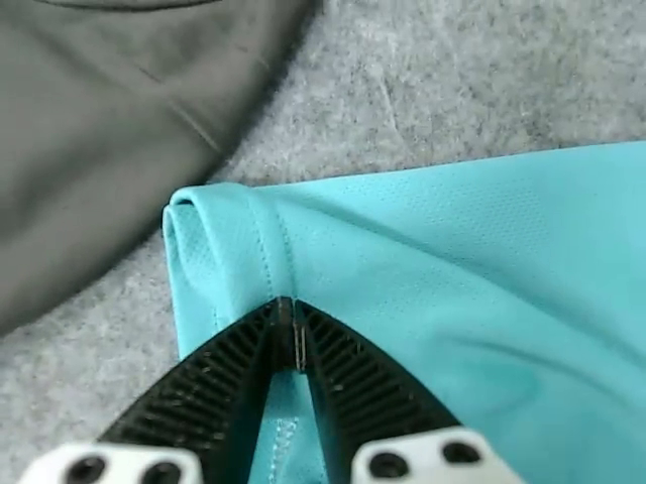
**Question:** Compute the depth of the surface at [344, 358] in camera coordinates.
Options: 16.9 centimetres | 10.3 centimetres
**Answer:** 10.3 centimetres

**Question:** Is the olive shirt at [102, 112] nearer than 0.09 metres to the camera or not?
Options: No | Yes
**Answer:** No

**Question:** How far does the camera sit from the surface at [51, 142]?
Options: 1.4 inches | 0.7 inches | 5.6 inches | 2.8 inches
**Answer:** 5.6 inches

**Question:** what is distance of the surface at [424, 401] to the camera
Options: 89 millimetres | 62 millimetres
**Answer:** 89 millimetres

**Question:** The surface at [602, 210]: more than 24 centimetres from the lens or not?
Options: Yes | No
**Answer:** No

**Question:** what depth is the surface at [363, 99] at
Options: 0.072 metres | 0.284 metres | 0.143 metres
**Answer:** 0.143 metres

